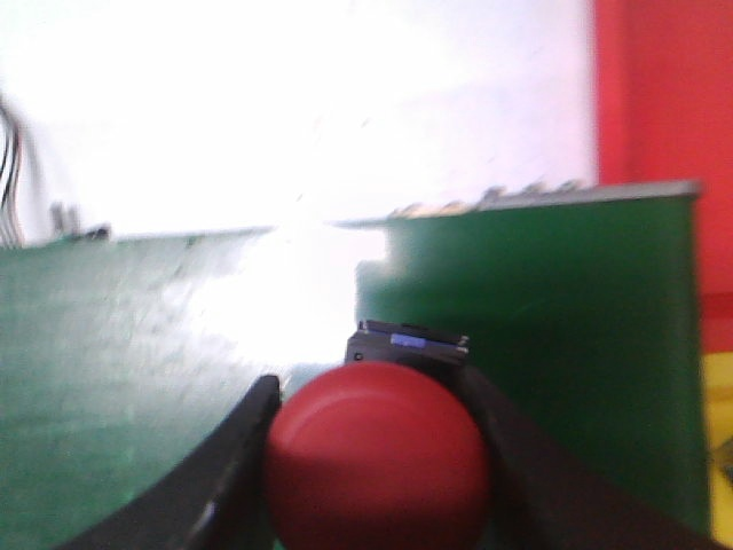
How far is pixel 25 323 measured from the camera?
0.691 ft

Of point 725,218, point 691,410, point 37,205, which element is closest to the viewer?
point 691,410

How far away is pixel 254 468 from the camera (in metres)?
0.085

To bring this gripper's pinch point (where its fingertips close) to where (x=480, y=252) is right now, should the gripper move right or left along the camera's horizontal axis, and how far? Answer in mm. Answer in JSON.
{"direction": "right", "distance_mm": 38}

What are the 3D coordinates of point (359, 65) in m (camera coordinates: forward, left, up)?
(0.284, 0.002, 0.098)

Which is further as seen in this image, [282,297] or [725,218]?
[725,218]

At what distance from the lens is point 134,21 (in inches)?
11.64

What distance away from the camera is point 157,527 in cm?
6.5

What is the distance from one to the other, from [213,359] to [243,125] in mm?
132

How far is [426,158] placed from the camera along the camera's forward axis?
0.908 ft

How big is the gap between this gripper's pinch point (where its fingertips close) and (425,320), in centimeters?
8.6

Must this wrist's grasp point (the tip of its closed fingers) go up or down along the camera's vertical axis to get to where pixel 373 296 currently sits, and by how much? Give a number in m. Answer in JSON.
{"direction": "up", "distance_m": 0.020}

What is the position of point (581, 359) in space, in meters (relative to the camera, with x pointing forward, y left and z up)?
(0.194, -0.075, -0.033)

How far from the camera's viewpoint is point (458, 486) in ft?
0.270

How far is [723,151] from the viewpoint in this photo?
0.859 ft

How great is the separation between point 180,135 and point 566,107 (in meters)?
0.191

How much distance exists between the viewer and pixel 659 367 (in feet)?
0.633

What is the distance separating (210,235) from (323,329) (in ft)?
0.179

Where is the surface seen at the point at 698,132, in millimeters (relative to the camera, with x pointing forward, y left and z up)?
(263, -155, 60)

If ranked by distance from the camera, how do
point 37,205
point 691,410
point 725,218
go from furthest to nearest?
1. point 37,205
2. point 725,218
3. point 691,410

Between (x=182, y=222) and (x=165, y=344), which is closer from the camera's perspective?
(x=165, y=344)

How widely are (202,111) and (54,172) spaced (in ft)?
0.267

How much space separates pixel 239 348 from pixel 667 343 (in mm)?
148

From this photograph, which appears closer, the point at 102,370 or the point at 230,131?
the point at 102,370

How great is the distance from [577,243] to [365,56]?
0.149 metres

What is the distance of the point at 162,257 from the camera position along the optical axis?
0.209 meters

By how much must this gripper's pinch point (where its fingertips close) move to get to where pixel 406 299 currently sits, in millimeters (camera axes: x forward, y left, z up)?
(84, -12, 18)
